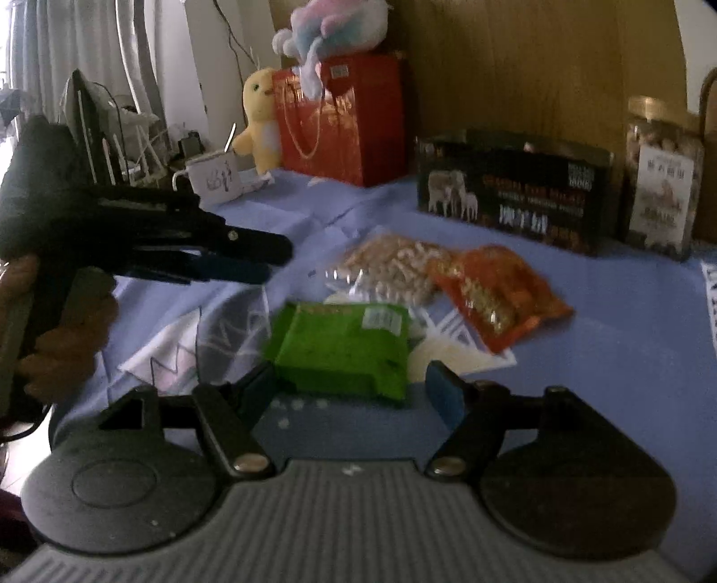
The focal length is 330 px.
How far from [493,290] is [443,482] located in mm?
143

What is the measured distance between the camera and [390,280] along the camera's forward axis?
0.691ft

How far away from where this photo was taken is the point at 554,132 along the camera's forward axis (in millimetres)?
311

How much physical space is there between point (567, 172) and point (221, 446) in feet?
0.86

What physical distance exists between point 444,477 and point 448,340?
11.7cm

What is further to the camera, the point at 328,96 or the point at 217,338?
the point at 328,96

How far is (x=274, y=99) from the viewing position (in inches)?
18.34

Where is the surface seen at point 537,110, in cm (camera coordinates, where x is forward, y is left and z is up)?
(31.1, -22.7, 21.1)

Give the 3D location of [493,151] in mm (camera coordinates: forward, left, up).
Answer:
(238, -119, 110)

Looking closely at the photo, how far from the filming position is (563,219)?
0.22 metres

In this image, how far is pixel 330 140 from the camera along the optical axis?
41.7 centimetres

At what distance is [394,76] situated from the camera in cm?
38.5

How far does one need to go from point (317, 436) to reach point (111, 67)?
202.6 cm

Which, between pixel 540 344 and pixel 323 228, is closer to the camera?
pixel 540 344

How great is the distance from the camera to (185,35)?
20.90 inches

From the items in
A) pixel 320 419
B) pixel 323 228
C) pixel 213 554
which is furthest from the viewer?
pixel 323 228

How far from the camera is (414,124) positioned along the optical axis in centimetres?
45.0

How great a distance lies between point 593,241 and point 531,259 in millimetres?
57

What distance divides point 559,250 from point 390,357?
0.18m

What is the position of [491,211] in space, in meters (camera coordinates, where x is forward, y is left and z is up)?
(0.262, -0.123, 0.065)

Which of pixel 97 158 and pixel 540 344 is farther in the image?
pixel 97 158

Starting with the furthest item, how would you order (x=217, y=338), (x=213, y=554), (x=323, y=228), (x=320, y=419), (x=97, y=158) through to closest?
(x=97, y=158) → (x=323, y=228) → (x=217, y=338) → (x=320, y=419) → (x=213, y=554)

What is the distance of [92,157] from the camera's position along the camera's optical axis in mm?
545
